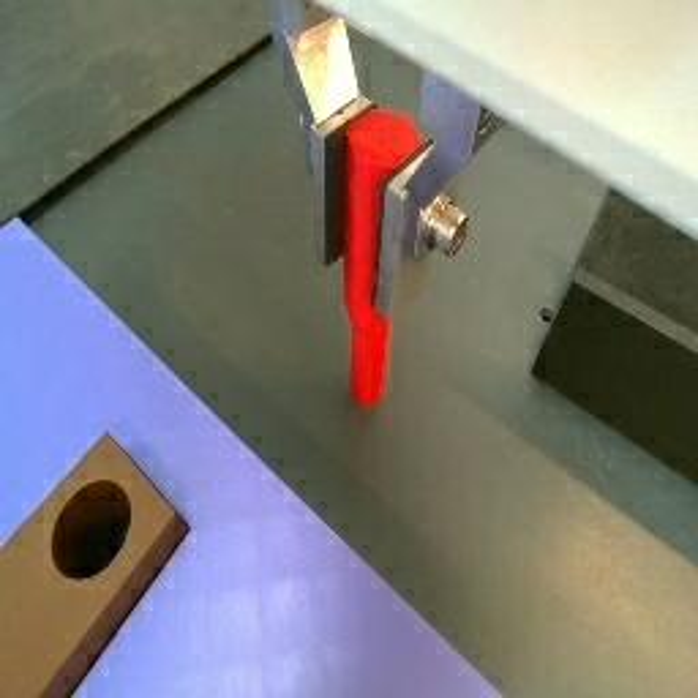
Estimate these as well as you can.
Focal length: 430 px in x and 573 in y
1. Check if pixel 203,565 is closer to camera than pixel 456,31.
No.
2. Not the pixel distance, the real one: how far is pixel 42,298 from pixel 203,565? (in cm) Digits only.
10.1
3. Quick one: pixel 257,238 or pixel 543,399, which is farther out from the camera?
pixel 257,238
